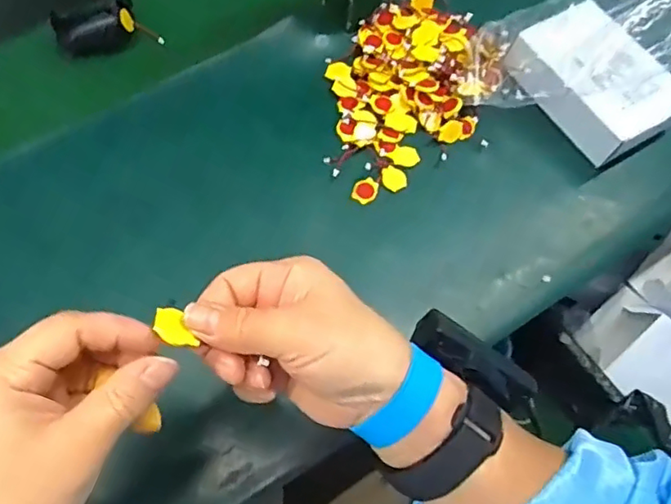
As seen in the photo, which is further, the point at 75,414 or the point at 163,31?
the point at 163,31

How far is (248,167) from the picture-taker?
0.495m

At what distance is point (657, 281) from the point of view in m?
0.663

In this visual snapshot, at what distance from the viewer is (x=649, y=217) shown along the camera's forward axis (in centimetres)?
51.3

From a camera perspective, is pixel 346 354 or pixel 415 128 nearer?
pixel 346 354

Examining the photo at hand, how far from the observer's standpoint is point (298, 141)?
51.4 centimetres

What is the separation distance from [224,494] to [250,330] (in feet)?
0.592

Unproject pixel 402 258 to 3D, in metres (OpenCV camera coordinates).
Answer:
(0.054, 0.006, 0.490)

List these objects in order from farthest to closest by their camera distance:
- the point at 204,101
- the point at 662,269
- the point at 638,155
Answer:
the point at 662,269 > the point at 638,155 > the point at 204,101

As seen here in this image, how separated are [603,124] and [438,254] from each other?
0.185 meters

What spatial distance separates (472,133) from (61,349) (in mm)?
417

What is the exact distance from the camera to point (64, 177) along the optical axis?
463 millimetres

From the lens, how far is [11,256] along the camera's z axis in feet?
1.453

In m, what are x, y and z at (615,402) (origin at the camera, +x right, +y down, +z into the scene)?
(0.274, 0.150, 0.603)

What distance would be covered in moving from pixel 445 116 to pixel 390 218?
110mm

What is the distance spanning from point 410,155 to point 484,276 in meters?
0.125

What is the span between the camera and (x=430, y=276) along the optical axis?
0.484 m

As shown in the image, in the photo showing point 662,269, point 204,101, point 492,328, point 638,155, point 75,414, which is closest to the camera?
point 75,414

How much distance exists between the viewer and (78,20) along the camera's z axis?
544 millimetres

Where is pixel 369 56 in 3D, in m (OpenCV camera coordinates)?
(0.031, -0.183, 0.557)

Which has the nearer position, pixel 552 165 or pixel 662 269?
pixel 552 165

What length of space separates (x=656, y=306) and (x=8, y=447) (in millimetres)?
636

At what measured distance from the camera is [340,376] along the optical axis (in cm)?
27.0
